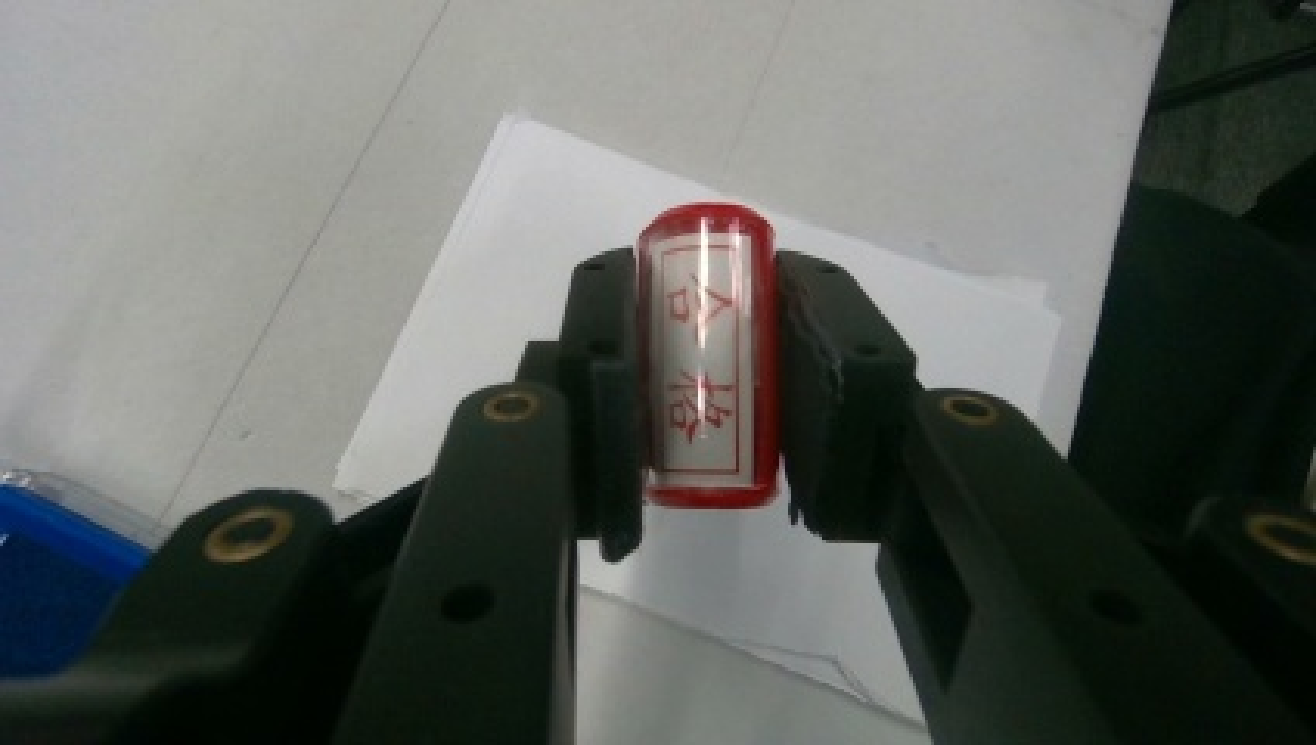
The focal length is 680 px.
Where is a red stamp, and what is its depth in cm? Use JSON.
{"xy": [709, 364], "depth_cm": 10.1}
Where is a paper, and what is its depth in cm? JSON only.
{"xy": [963, 339], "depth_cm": 17.4}
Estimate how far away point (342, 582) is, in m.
0.07
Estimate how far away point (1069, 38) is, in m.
0.20
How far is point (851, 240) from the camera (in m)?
0.18
